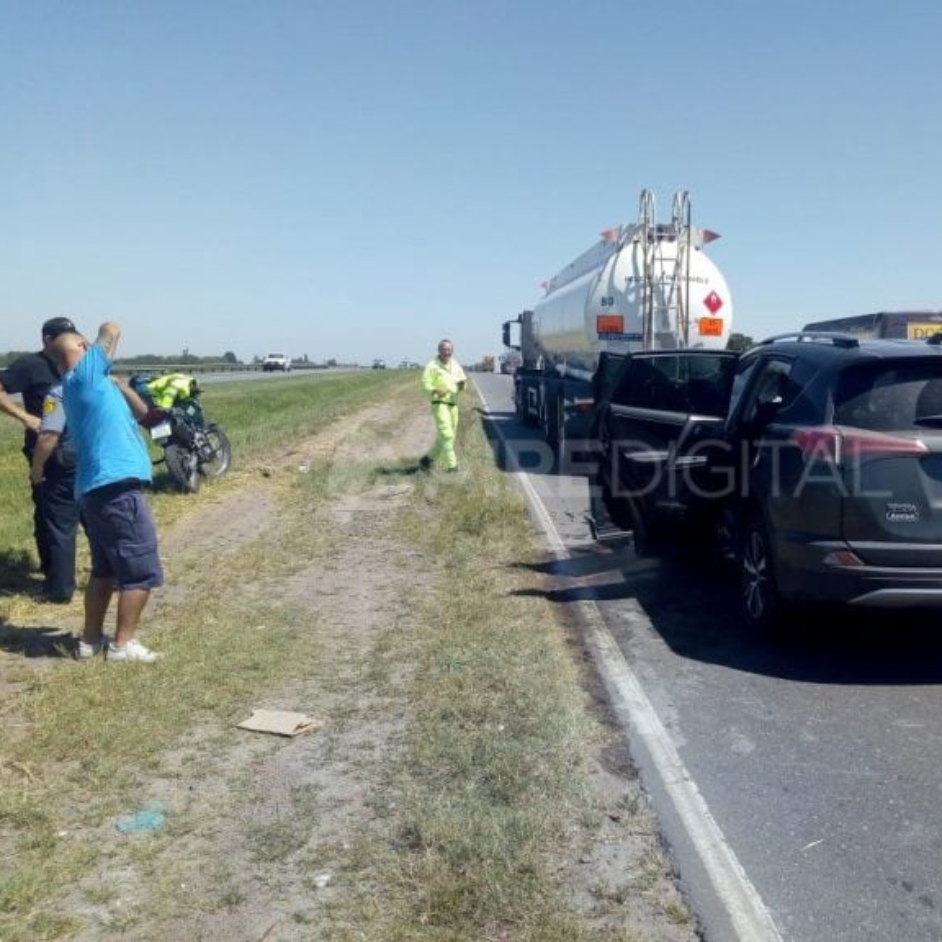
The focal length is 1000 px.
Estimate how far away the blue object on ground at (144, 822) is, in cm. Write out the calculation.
Edge pixels: (116, 823), (165, 818)
True span ≈ 18.6 cm
Apparent span = √((165 - 116)² + (823 - 818)²) = 49 px
Distance = focal length · true span / apparent span = 1000 · 18.6 / 49 = 379.6 cm
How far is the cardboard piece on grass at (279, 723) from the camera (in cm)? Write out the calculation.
Edge pixels: (244, 719), (315, 727)
True span ≈ 34.2 cm
Apparent span = √((315 - 244)² + (727 - 719)²) = 71 px
Distance = focal length · true span / apparent span = 1000 · 34.2 / 71 = 481.7 cm
